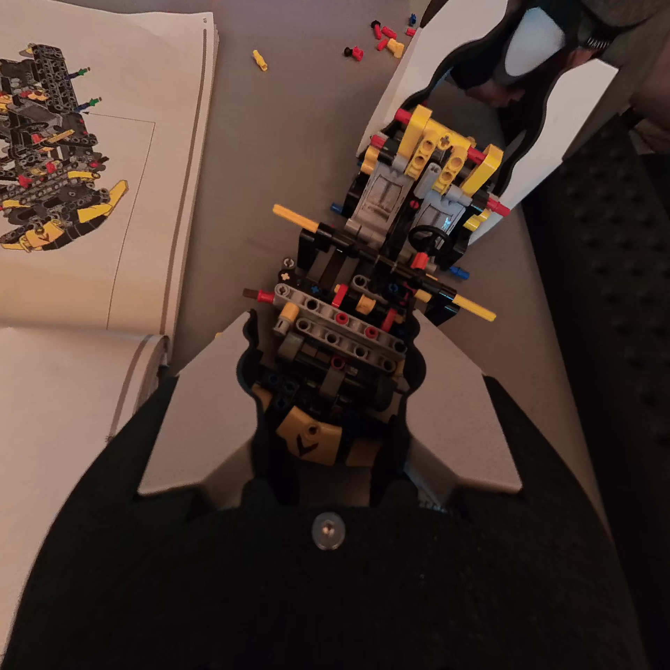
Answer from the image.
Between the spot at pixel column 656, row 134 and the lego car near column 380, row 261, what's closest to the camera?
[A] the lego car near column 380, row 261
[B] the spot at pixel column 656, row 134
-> A
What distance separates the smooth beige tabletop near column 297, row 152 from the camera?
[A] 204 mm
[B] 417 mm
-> A
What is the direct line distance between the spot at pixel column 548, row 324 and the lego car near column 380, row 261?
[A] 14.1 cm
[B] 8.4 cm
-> A
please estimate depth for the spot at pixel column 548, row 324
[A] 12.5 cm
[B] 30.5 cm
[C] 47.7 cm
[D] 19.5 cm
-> D
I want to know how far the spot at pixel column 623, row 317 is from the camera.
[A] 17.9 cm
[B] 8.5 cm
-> A
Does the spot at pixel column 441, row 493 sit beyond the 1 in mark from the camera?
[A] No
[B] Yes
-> B
